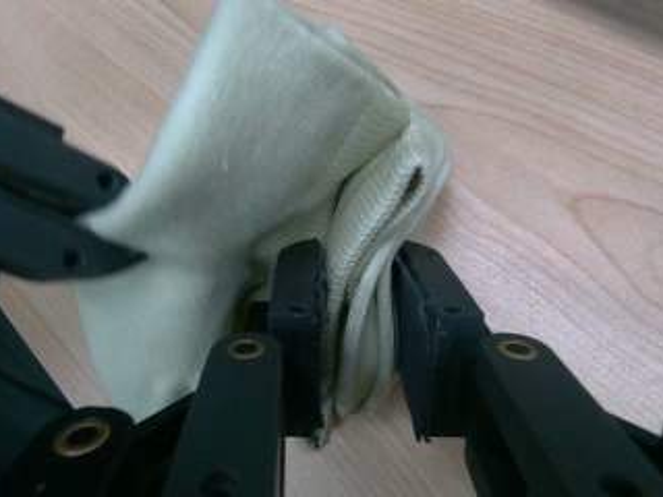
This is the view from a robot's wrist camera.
[request] I need the depth offset of the spot at (502, 328) relative to the spot at (123, 208), please. No need to be exact.
[reply] 0.04 meters
[request] What's the camera depth reading for the spot at (17, 392)? No need to be exact.
[reply] 0.21 meters
[request] Is it the spot at (661, 232) or the spot at (216, 148) that's closer to the camera?
[reply] the spot at (216, 148)
[request] Estimate the true distance between the spot at (189, 216) and the spot at (123, 208). No need to be exact.
[reply] 0.01 meters
